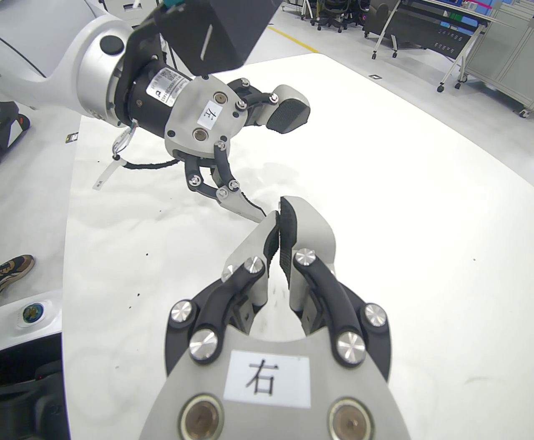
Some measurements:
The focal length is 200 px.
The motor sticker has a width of 2.1cm.
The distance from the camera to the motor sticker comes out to 14.6cm.
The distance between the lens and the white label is 16.2cm.
